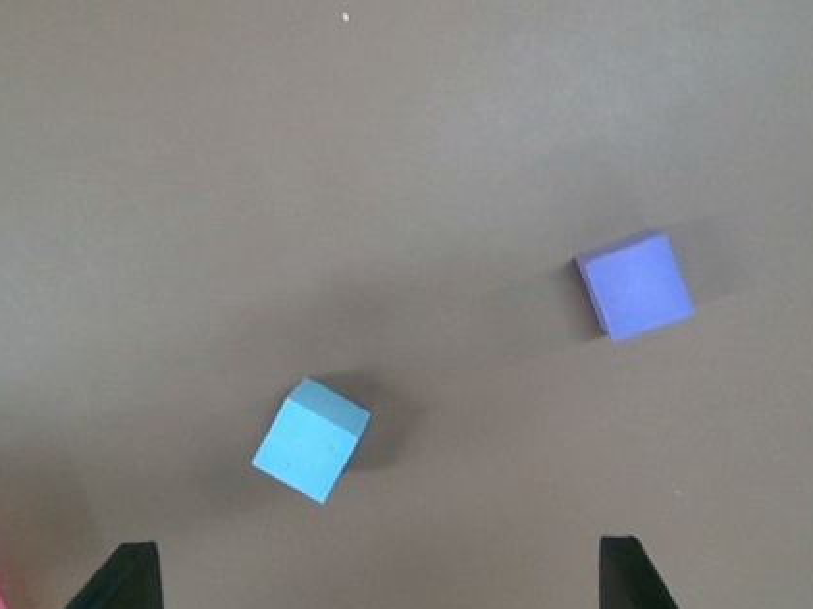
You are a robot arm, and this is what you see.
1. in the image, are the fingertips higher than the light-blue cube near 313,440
no
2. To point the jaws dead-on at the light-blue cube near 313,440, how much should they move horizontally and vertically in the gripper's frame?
left: 7.2cm / down: 10.1cm
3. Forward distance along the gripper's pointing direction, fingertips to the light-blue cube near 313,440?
~37.3cm
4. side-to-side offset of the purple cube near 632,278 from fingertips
right: 15.3cm
